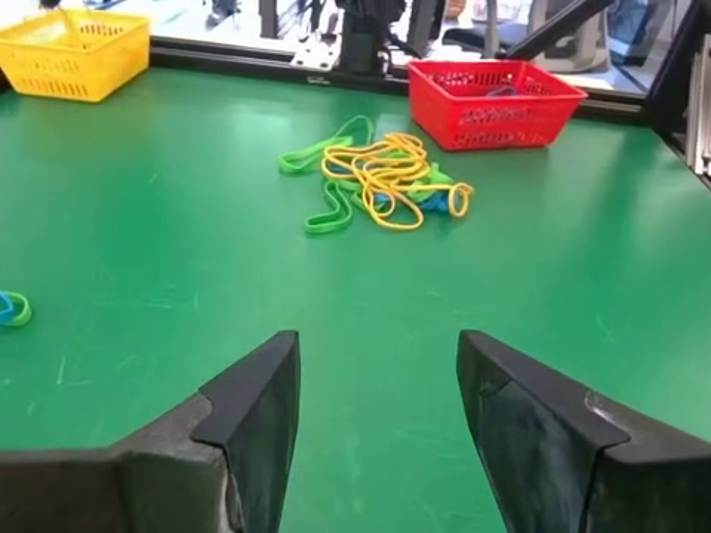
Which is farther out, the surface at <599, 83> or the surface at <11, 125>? The surface at <599, 83>
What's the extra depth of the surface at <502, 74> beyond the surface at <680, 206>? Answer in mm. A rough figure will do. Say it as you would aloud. One hundred fourteen millimetres
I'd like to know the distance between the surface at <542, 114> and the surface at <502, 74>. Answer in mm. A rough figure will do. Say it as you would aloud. One hundred seven millimetres
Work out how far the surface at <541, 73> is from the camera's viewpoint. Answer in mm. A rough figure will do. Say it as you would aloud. Five hundred twenty millimetres
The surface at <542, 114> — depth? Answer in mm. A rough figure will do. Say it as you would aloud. Four hundred sixty-eight millimetres
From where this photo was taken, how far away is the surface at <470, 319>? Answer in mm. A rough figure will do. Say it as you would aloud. Two hundred ninety-one millimetres
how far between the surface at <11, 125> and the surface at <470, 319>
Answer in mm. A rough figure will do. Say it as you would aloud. Four hundred forty-one millimetres
